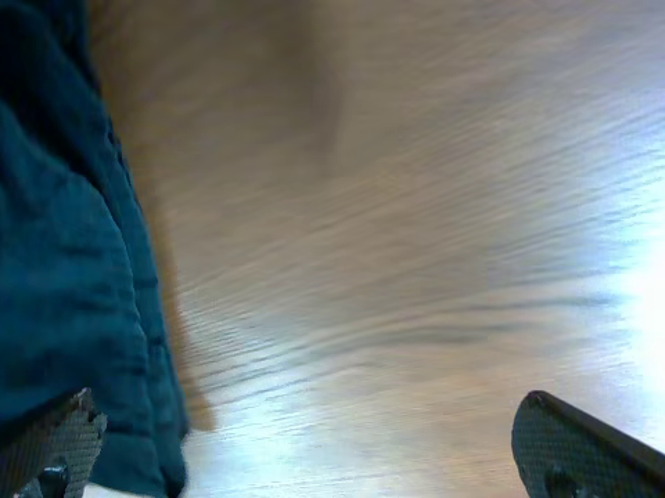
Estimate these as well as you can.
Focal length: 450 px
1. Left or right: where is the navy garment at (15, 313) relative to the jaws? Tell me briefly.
From what I can see, left.
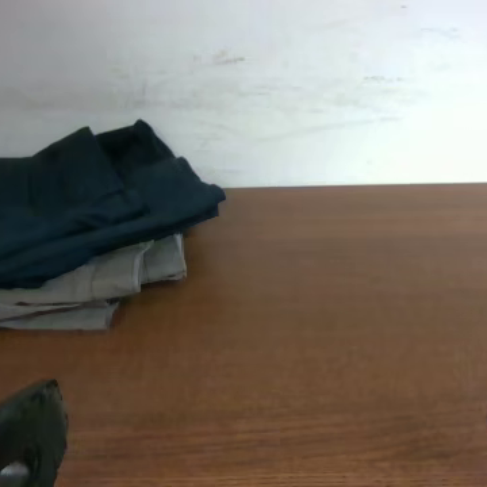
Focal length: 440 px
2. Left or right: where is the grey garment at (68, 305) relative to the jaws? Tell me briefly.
From what I can see, left.
